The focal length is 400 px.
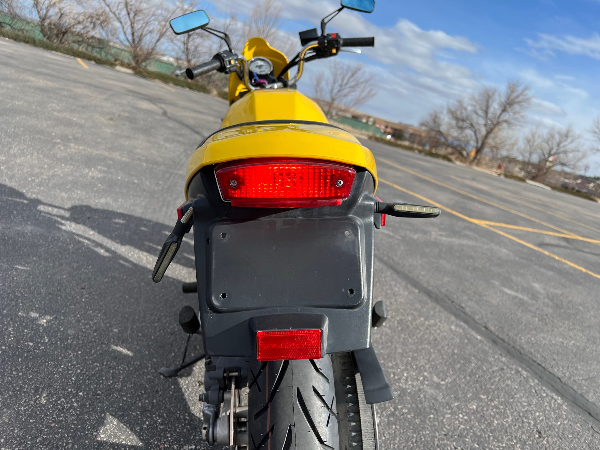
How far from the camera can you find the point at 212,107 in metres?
16.4

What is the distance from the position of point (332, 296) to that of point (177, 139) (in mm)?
7785

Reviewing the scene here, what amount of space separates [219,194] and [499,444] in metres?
2.03

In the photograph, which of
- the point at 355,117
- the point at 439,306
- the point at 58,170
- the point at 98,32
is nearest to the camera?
the point at 439,306

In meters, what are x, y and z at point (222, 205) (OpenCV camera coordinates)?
(-0.28, -0.07, 1.43)

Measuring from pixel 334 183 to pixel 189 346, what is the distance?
5.40 ft

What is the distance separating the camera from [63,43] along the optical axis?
65.6ft

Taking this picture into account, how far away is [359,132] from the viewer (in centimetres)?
3206

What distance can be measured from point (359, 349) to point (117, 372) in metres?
1.46

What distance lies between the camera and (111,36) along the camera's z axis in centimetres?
2812

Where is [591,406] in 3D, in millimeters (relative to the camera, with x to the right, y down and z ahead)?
(1928, 1204, 2643)

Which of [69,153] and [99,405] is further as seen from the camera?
[69,153]

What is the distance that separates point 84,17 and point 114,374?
78.2 ft

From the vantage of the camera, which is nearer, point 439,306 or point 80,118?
point 439,306

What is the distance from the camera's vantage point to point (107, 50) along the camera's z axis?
975 inches

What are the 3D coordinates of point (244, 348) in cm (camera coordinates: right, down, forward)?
(-19, 41, 133)

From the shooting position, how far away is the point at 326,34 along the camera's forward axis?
9.93ft

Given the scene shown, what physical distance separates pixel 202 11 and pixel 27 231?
229 centimetres

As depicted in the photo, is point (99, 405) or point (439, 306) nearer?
point (99, 405)

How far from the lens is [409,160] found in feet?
58.7

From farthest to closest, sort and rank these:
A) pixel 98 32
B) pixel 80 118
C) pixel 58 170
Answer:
pixel 98 32 > pixel 80 118 > pixel 58 170

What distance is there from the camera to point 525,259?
5605 millimetres

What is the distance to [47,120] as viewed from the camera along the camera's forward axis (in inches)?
267
